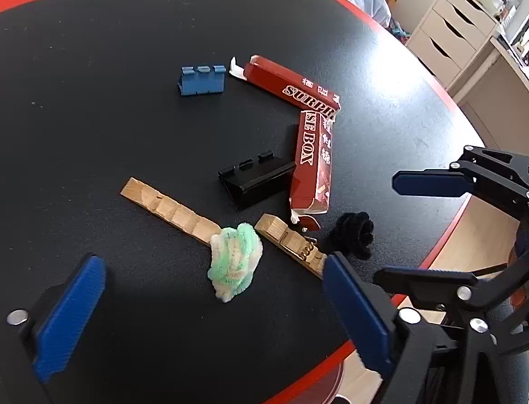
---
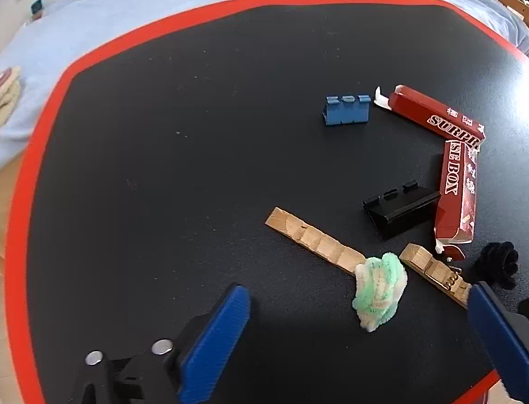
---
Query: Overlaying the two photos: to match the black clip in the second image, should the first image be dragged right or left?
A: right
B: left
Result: A
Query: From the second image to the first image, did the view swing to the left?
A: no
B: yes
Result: A
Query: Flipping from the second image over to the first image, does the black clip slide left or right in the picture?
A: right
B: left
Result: B
